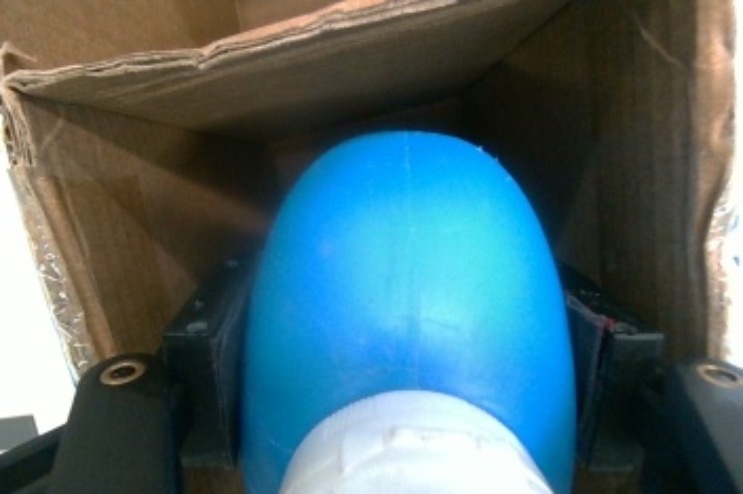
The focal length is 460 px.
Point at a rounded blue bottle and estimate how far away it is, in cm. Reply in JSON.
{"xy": [408, 298], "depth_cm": 6.8}
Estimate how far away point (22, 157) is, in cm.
6.9
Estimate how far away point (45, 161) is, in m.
0.072
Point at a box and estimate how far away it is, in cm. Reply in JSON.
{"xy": [608, 74], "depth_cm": 8.5}
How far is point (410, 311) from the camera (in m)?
0.068
